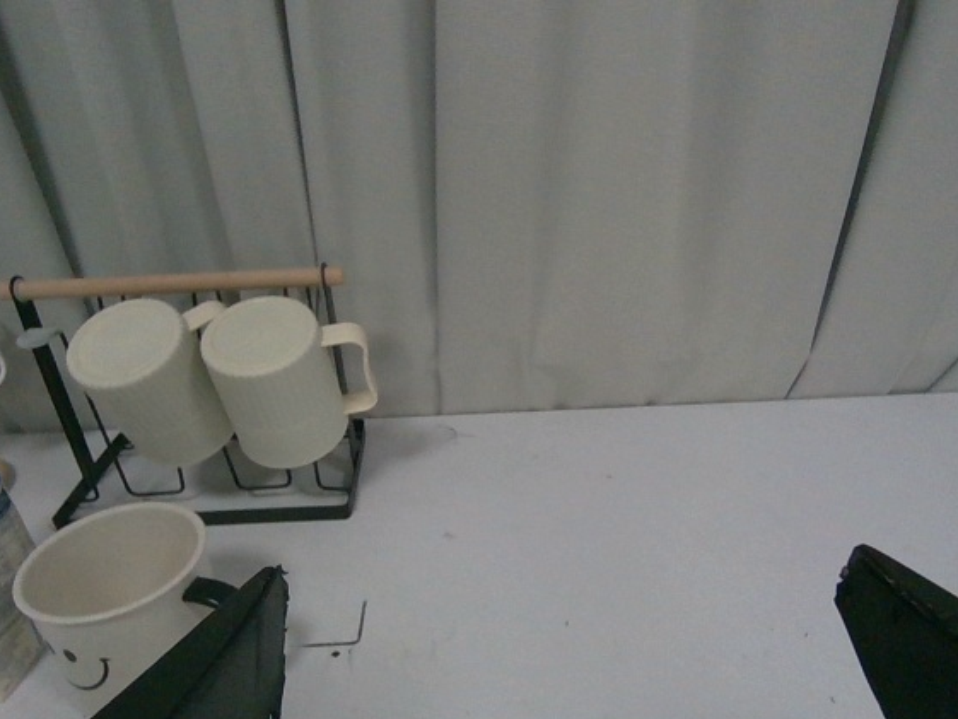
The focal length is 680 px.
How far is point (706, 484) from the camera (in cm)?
54.3
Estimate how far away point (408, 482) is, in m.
0.56
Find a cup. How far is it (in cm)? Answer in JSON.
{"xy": [268, 366], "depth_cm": 41.7}
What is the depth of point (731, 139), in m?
0.50
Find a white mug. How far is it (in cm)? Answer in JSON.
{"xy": [132, 357], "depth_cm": 42.0}
